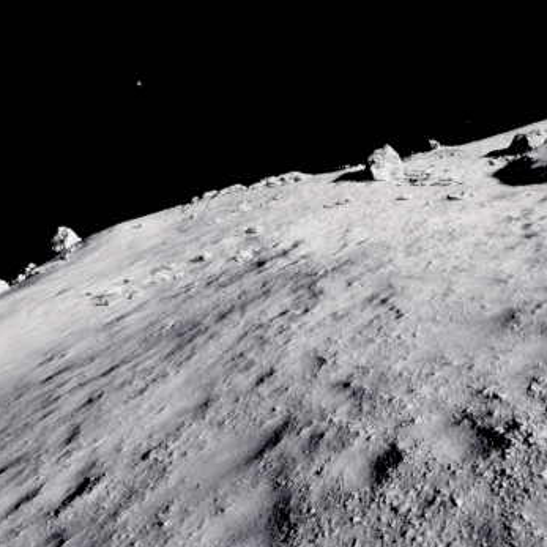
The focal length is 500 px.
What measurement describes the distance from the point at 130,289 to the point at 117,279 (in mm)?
4183

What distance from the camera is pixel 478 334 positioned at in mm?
7731

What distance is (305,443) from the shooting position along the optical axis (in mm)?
6346

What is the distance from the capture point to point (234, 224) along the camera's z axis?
4016 centimetres

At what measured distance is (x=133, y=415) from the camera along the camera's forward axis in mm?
9806

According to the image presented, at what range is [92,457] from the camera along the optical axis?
8617mm

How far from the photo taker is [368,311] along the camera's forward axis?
10.9m

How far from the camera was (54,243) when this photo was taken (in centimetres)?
6019

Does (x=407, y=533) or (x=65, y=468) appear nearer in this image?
(x=407, y=533)

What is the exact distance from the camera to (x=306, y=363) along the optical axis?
9.03 metres

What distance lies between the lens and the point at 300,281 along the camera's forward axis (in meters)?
16.5

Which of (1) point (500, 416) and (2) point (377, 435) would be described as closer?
(1) point (500, 416)

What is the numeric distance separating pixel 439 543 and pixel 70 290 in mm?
29583

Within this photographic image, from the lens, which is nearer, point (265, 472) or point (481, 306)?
point (265, 472)

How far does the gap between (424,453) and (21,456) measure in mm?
8013

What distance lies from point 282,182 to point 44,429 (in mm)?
44771

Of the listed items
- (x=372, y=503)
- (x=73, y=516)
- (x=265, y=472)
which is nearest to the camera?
(x=372, y=503)

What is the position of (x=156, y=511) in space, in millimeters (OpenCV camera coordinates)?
(-1366, 2742, 6205)

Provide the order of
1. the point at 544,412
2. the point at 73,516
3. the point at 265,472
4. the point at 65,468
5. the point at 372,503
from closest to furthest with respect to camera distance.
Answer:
the point at 372,503 < the point at 544,412 < the point at 265,472 < the point at 73,516 < the point at 65,468

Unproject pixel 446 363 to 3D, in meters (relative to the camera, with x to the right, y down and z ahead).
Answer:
(2.38, 1.20, 7.09)

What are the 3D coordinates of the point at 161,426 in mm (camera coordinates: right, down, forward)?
(-1886, 2522, 8785)

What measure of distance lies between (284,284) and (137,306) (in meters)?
9.32

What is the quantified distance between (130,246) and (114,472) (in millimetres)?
38424
